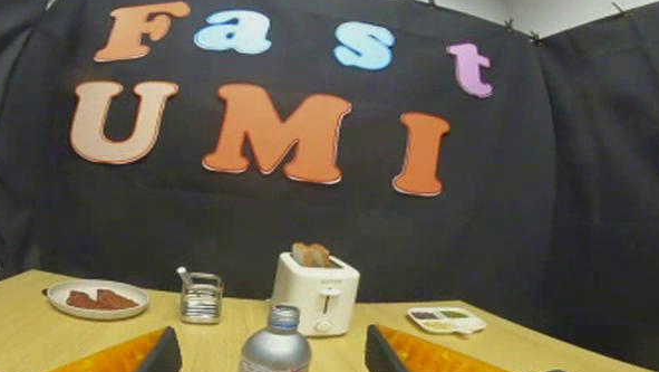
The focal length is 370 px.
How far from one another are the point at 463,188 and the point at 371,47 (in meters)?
0.575

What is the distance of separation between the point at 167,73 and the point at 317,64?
45.3 cm

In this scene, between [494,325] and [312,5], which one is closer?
[494,325]

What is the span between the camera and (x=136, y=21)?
38.29 inches

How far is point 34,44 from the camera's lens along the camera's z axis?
0.888 meters

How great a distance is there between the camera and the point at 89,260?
0.884 meters

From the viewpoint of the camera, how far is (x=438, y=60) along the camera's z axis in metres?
1.125

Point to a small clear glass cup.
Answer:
(201, 297)

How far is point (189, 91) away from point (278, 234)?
54.3 centimetres

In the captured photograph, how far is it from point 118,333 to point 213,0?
44.76 inches

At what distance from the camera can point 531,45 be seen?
1.230 meters

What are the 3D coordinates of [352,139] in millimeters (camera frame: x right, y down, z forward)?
(69, -153, 1037)

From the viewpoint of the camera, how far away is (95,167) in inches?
36.06

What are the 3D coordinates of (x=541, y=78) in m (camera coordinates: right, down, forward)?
(0.858, -0.485, 1.216)

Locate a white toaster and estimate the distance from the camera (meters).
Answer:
(317, 294), 0.592 meters

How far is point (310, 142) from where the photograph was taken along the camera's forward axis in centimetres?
102.0

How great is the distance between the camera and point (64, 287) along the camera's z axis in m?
0.606

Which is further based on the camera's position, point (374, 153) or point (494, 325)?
point (374, 153)

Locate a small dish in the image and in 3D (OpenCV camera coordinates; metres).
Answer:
(446, 321), at (0.282, 0.345, 0.760)
